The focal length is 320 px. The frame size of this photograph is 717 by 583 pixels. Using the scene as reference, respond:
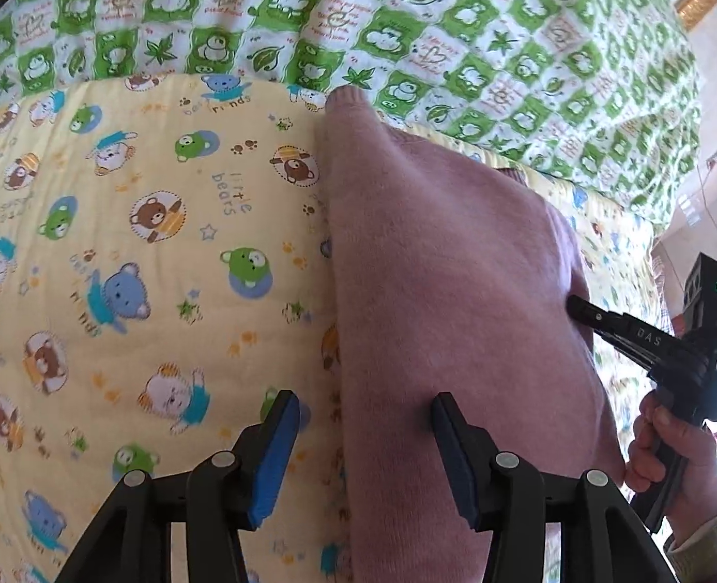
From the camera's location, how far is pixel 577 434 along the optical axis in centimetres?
14.7

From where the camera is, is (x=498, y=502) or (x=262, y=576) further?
(x=262, y=576)

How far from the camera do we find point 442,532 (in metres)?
0.102

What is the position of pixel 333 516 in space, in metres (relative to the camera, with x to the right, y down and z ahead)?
(-0.015, 0.123, 0.144)

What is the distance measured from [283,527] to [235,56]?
0.277m

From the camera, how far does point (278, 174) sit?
18.1 centimetres

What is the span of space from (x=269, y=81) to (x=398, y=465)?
23.8cm

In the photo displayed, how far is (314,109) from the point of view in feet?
0.666

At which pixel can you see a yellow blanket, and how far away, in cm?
(138, 279), 13.2 cm

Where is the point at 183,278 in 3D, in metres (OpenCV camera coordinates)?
(-0.089, -0.008, 0.145)

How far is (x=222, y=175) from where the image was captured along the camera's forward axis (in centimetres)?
16.3

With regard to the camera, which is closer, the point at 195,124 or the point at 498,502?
the point at 498,502

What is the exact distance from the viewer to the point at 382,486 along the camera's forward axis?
0.354 ft

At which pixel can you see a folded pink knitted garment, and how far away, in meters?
(449,305), 0.139 meters

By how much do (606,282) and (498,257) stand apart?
29.3 cm

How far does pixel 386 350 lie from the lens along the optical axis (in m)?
0.126

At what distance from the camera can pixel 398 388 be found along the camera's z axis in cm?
12.0

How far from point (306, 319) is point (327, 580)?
155 millimetres

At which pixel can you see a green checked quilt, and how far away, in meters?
(423, 45), 0.175 meters

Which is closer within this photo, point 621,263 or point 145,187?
point 145,187
